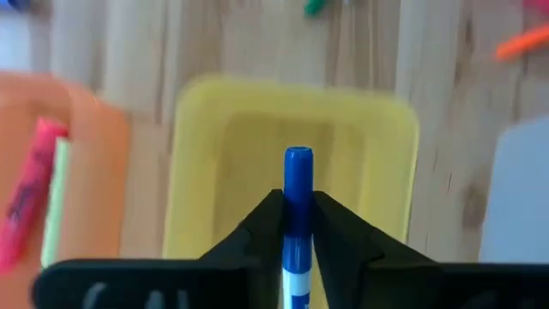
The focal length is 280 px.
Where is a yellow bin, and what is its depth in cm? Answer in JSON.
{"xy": [243, 119], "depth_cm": 20.8}
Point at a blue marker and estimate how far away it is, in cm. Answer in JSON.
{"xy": [298, 158], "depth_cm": 9.5}
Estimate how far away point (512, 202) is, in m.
0.182
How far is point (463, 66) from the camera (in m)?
0.207
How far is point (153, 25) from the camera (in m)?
0.212
